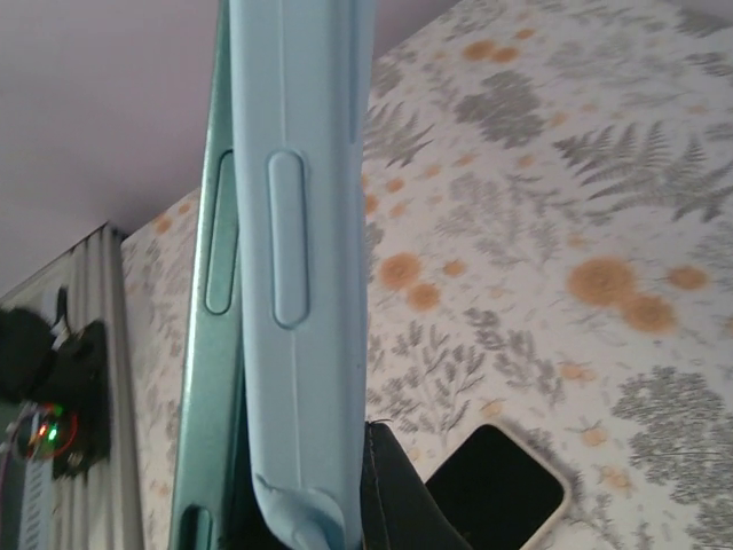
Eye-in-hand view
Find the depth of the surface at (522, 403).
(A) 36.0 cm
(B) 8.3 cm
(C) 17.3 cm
A
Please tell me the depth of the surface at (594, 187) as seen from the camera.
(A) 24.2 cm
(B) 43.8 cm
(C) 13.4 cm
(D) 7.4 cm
B
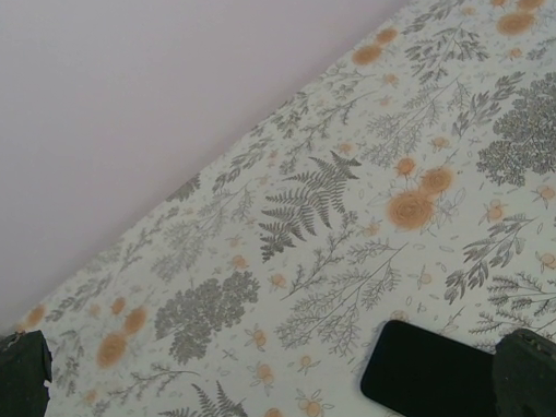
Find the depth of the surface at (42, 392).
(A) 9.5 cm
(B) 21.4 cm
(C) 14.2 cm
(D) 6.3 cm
A
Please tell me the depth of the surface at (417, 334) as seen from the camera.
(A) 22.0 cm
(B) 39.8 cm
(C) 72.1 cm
B
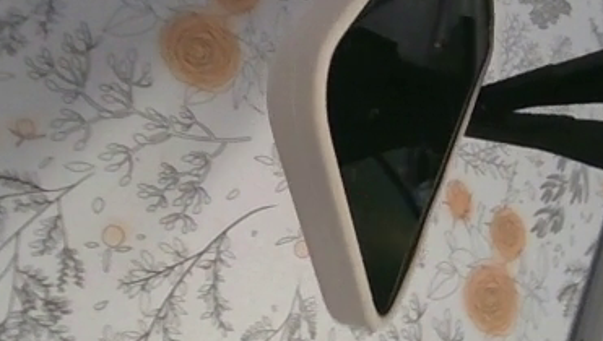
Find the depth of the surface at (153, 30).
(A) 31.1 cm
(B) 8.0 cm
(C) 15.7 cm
A
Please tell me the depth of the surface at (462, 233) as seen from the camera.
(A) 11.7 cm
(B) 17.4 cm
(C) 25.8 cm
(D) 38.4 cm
D
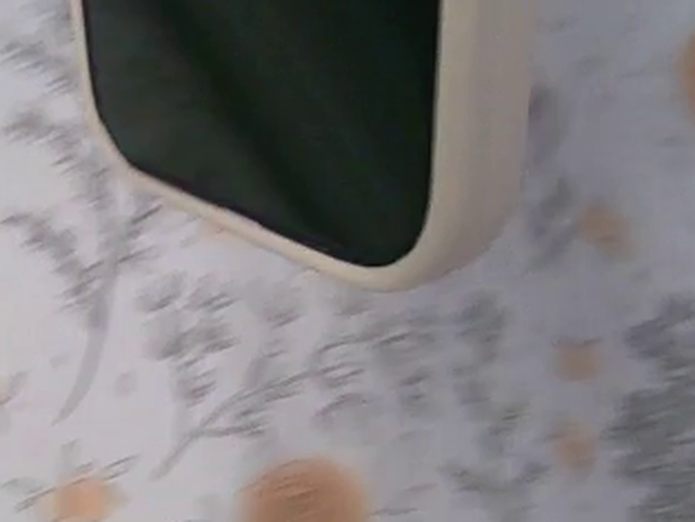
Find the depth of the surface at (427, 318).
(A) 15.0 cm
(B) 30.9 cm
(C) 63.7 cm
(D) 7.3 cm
B
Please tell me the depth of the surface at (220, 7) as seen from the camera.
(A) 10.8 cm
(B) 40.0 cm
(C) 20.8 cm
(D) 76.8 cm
A
